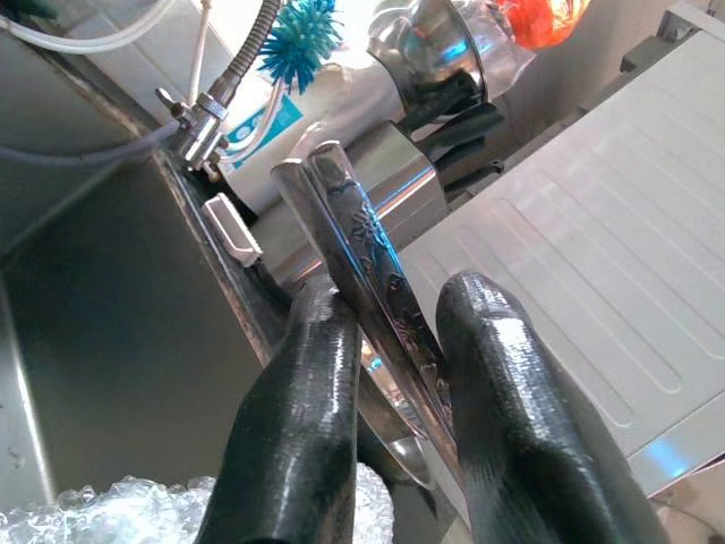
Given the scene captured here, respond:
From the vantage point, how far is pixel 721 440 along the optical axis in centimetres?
57.8

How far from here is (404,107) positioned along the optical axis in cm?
55.2

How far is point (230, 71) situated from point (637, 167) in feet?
2.230

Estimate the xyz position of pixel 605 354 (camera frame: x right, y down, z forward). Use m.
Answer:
(0.342, 0.121, 0.641)

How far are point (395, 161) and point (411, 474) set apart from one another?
0.333 meters

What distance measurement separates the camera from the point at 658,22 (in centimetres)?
87.3

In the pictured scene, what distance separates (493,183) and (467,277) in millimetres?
750

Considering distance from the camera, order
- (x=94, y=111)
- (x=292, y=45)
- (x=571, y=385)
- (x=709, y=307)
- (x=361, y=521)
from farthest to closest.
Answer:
1. (x=709, y=307)
2. (x=94, y=111)
3. (x=292, y=45)
4. (x=361, y=521)
5. (x=571, y=385)

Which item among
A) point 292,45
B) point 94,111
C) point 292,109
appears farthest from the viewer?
point 292,109

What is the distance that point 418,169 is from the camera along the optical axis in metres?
0.516

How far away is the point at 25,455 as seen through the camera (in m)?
0.383

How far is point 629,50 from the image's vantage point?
0.894 metres

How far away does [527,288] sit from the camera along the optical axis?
0.711 metres

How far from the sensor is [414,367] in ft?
0.311

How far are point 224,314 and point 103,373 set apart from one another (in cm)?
12.6

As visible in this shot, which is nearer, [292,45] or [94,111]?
[292,45]

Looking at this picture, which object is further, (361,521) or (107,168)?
(107,168)

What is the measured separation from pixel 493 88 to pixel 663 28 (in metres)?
0.529

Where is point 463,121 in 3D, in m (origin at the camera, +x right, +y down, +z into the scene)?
(0.113, -0.172, 0.521)

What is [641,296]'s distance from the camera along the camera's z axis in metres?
0.664

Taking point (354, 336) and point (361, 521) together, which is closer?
point (354, 336)

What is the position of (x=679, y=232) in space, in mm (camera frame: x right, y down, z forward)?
(480, -57, 686)

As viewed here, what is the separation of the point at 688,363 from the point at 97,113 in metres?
0.782
